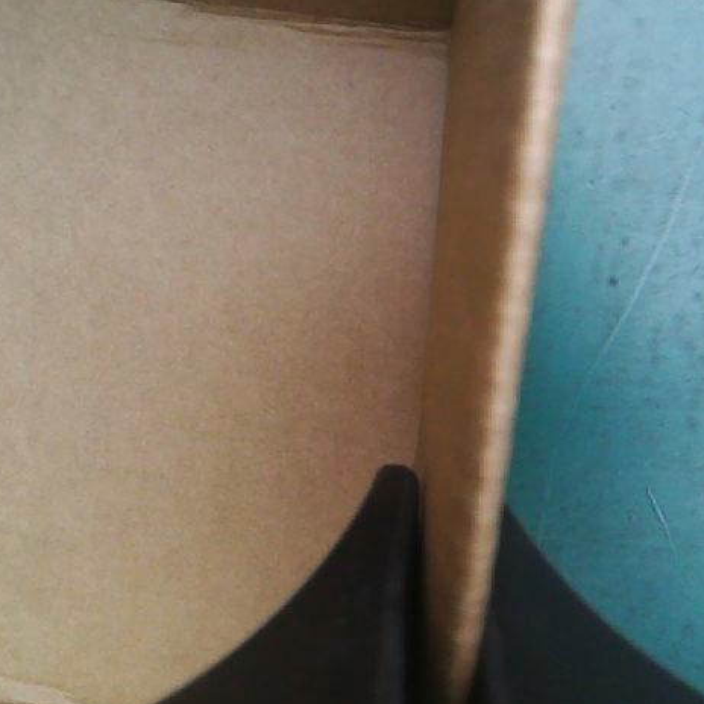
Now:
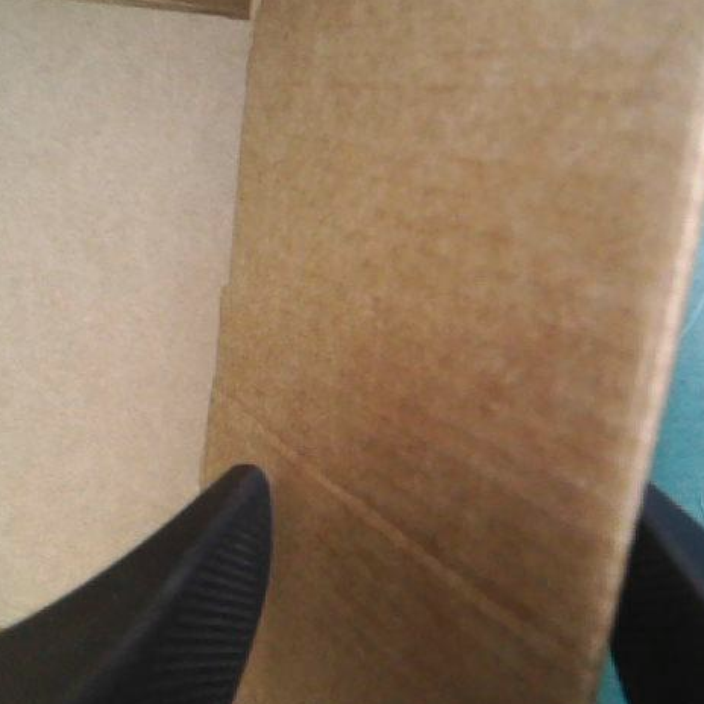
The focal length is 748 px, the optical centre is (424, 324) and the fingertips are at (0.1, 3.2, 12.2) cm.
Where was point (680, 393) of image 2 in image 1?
[621, 381]
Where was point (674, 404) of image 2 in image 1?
[614, 393]
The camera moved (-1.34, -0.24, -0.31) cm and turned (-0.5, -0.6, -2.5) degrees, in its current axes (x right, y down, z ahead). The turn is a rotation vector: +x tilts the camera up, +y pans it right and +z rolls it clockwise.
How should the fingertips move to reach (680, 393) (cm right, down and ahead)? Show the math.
In image 1: (621, 381)
Lens distortion: small
Corrected for the turn = (621, 381) rotated by (0.5, 0.6, 2.5) degrees = (627, 383)
Shift in x = 627 - 680 = -53 px
Pixels from centre = 627 - 424 = 203 px
Depth = (focal length · move right - pixels from centre · move ahead) / shift = (748 · (-1.34) - 203 · (-0.31)) / (-53) = (-1002.32 - (-62.93)) / (-53) = -939.39 / (-53) = 17.7 cm
Right of the camera = (x - centre x) · depth / focal length = (680 - 424) · 17.7 / 748 = 6.1 cm
Down from the camera = (y - centre y) · depth / focal length = (393 - 324) · 17.7 / 748 = 1.6 cm
From the fingertips = (right, down, depth) - fingertips = (6.1, 1.6, 17.7) - (0.1, 3.2, 12.2) = (6.0, -1.6, 5.5) cm
Between the fingers? no
